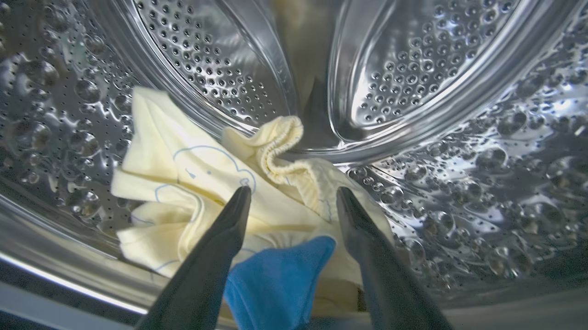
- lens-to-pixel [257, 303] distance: 13.8 centimetres
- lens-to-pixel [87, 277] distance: 12.6 centimetres
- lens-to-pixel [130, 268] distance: 14.3 centimetres
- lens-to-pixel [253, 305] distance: 13.7 centimetres
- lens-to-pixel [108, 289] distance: 12.9 centimetres
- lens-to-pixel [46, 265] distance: 11.3 centimetres
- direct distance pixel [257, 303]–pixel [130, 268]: 8.7 centimetres
